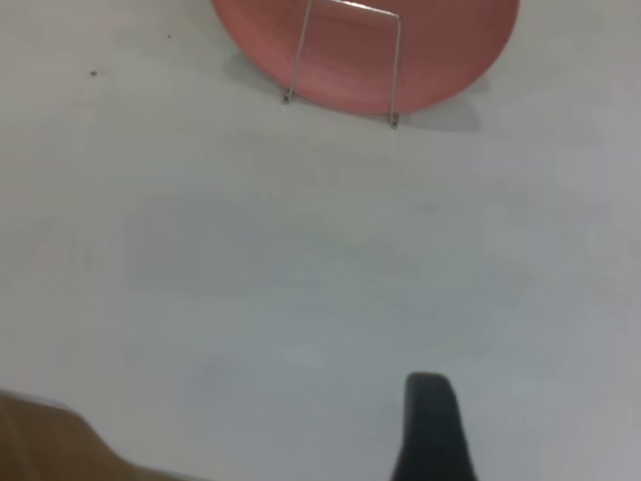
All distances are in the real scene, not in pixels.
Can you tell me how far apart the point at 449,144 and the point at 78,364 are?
0.988ft

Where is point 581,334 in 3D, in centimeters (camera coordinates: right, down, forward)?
(17.0, 6.1, 44.7)

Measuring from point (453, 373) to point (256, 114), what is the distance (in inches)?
9.34

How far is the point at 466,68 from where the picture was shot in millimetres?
494

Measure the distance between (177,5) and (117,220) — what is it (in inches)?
7.90

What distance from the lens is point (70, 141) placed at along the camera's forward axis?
1.615ft

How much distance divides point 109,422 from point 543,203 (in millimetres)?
327

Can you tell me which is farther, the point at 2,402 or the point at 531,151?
the point at 531,151

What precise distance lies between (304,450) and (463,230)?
0.187 metres

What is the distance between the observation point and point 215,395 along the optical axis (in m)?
0.414

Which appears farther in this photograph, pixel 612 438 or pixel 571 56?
pixel 571 56

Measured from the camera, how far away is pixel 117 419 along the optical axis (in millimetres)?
405

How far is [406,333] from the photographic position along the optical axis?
44.0 centimetres

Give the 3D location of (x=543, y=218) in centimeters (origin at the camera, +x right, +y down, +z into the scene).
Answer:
(15.8, -1.6, 48.5)

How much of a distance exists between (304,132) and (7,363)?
25.5 centimetres

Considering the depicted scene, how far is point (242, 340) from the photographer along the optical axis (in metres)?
0.431

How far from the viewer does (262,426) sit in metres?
0.407

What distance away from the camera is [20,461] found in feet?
1.344

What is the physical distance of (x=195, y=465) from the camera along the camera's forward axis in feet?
1.297

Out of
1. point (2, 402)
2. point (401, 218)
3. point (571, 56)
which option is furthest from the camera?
point (571, 56)

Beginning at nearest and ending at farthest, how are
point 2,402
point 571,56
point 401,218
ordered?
point 2,402 < point 401,218 < point 571,56

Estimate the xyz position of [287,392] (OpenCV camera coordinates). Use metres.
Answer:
(-0.021, 0.094, 0.417)

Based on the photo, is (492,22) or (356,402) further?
(492,22)
